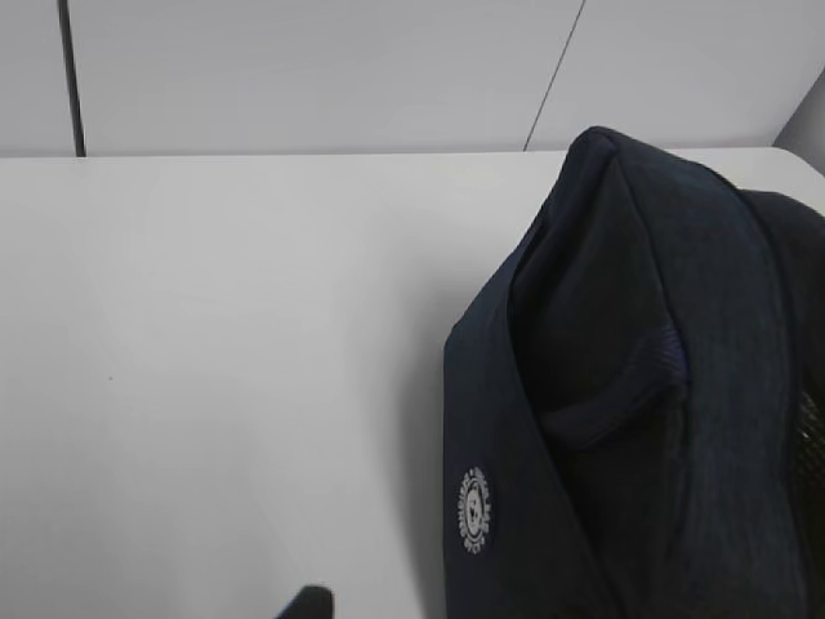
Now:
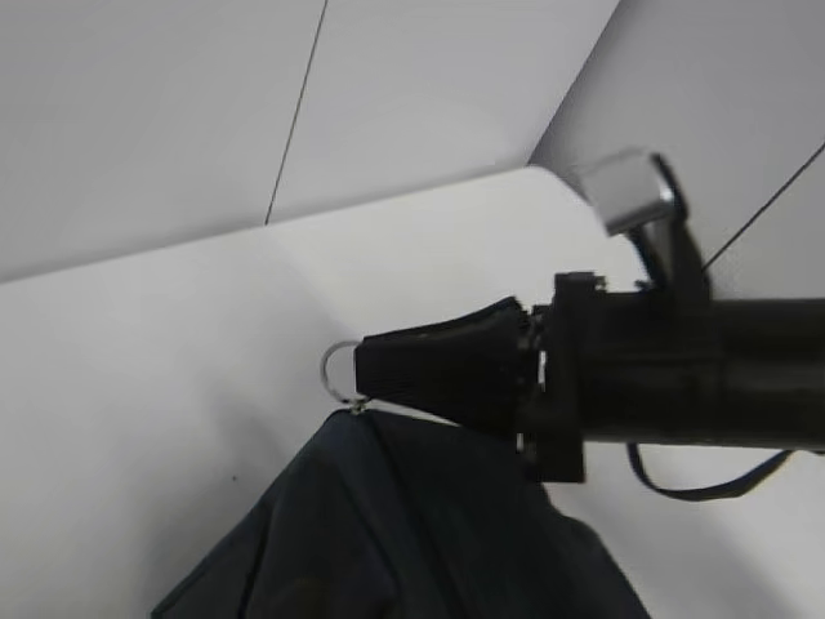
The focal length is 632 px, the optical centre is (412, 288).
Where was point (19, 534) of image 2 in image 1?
[325, 251]
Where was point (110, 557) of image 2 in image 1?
[382, 284]
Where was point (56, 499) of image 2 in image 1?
[350, 239]
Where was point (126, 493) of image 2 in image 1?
[397, 251]
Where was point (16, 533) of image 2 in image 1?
[323, 249]
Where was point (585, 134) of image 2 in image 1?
out of view
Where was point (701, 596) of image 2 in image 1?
out of view
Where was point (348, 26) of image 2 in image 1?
out of view
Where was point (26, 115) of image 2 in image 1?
out of view
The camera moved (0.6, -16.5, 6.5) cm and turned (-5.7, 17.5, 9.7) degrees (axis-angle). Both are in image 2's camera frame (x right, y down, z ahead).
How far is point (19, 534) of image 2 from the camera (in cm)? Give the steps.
Same point in image 1: (325, 251)
Lens distortion: small
Without the rotation = (325, 251) rotated by (5.7, -17.5, -9.7) degrees = (100, 215)
Parallax in y = 215 − 534 = -319 px
Pixels from centre = 215 − 288 = -73 px
Depth = (focal length × move down − pixels from centre × move ahead) ÷ parallax = (632 × (-16.5) − (-73) × 6.5) ÷ (-319) = (-10428 − (-474.5)) ÷ (-319) = -9953.5 ÷ (-319) = 31.2 cm
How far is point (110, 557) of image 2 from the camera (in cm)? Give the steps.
Same point in image 1: (382, 284)
Lens distortion: small
Without the rotation = (382, 284) rotated by (5.7, -17.5, -9.7) degrees = (173, 241)
Parallax in y = 241 − 557 = -316 px
Pixels from centre = 241 − 288 = -47 px
Depth = (focal length × move down − pixels from centre × move ahead) ÷ parallax = (632 × (-16.5) − (-47) × 6.5) ÷ (-316) = (-10428 − (-305.5)) ÷ (-316) = -10122.5 ÷ (-316) = 32.0 cm
